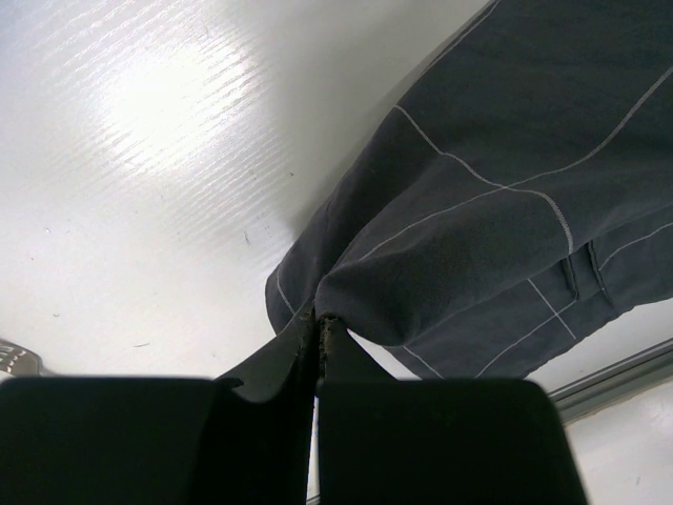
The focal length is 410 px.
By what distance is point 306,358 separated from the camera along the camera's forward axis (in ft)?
0.306

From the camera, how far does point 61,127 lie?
21.1cm

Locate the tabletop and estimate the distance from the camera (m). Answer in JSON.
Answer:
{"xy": [137, 158], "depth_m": 0.222}

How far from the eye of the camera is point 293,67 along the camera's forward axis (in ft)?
0.672

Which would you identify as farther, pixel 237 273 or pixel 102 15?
pixel 237 273

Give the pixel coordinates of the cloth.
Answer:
[495, 188]

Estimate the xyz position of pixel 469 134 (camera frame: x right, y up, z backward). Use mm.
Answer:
(71, 65, -220)

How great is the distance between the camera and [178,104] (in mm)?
210

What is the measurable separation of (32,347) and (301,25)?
0.905 feet

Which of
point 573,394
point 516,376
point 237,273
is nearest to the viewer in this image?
point 237,273

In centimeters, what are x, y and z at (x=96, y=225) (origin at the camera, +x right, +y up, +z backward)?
(-14.1, 1.8, -24.1)

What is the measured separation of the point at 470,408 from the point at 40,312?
12.42 inches

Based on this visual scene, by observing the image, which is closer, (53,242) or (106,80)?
(106,80)

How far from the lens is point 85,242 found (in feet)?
0.807

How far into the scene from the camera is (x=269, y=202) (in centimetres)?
24.2

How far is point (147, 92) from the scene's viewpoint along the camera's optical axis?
0.673ft

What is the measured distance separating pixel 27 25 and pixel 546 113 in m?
0.253

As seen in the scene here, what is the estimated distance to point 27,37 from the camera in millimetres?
189

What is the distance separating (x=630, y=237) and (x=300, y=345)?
0.261 meters
